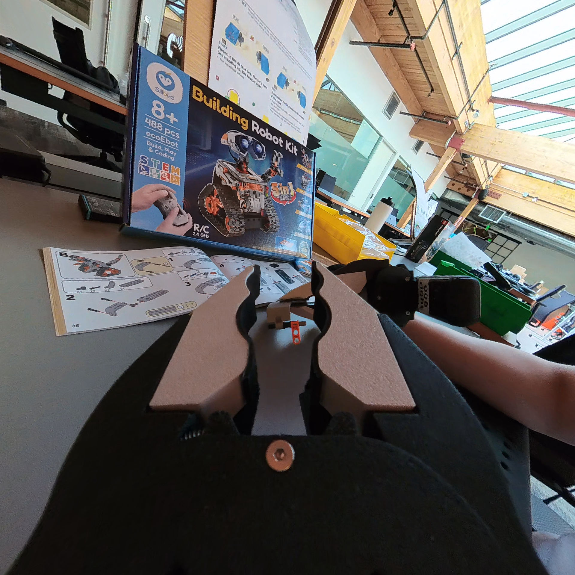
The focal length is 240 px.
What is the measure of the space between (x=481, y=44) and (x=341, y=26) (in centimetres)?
341.8

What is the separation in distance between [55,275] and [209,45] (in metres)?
0.427

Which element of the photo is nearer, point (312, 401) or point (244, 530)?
point (244, 530)

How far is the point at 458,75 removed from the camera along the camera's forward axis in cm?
430.9

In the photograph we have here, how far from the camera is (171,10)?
3102 millimetres

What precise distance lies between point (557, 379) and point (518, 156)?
6.888 m

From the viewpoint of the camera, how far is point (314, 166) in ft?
1.632

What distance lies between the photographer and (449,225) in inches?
51.76

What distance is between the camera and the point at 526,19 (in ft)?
12.574

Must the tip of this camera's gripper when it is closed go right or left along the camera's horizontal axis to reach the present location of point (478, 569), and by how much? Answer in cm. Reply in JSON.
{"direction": "right", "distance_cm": 3.0}

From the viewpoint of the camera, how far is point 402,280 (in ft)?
0.933

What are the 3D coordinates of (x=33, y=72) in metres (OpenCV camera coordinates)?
(-1.049, -0.889, 0.998)

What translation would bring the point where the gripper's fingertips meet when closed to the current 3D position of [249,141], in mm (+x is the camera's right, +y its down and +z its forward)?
(-61, -223, 239)

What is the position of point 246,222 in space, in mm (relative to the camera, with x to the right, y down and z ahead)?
(-67, -104, 389)

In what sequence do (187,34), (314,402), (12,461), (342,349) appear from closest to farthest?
1. (342,349)
2. (12,461)
3. (314,402)
4. (187,34)

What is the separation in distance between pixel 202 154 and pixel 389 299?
320 millimetres

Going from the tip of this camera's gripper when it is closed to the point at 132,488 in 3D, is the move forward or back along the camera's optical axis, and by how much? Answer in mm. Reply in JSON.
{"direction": "back", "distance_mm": 107}

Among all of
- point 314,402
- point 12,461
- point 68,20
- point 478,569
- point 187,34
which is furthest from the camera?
point 68,20

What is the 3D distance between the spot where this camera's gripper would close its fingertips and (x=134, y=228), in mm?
237

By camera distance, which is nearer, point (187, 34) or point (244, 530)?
point (244, 530)

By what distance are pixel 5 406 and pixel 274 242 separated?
0.354 meters

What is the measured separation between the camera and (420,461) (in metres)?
0.052

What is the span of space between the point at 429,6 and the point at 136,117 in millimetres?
4958

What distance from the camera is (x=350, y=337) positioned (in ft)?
0.273

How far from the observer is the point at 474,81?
465.3cm

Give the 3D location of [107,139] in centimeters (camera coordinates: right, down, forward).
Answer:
(-137.3, -113.3, 184.2)
